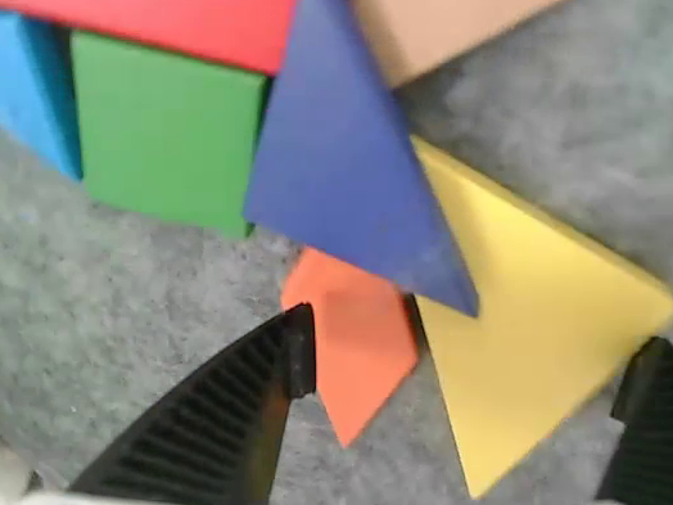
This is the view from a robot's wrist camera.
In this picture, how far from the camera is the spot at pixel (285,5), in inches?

Its depth is about 3.8 inches.

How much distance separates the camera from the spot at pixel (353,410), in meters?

The spot at pixel (353,410) sits about 0.144 meters away.

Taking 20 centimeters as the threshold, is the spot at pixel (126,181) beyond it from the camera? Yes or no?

no

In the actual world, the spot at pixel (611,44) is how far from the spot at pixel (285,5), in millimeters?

Estimated: 56 millimeters.

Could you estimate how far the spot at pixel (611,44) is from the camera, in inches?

It's 3.8 inches away.

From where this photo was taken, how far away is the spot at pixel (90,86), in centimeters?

Its depth is about 11.0 centimeters.

